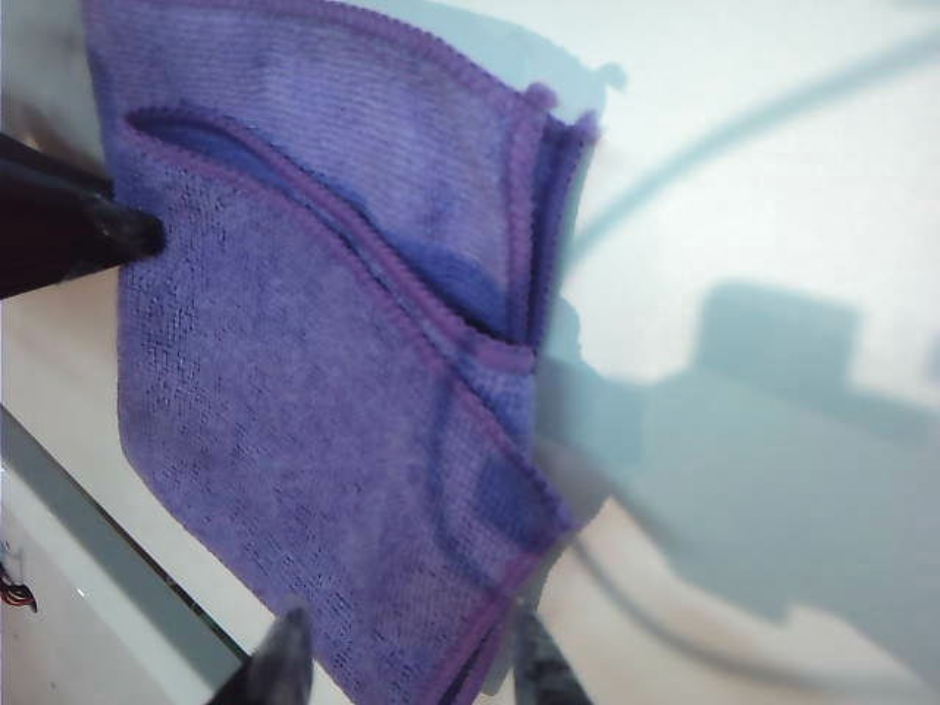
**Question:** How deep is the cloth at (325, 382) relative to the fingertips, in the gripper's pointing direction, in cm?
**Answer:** Around 7.6 cm

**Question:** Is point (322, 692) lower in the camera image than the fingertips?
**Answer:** Yes

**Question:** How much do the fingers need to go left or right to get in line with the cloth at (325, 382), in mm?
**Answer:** Left 31 mm

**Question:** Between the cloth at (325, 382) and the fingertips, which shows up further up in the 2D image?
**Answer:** The cloth at (325, 382)

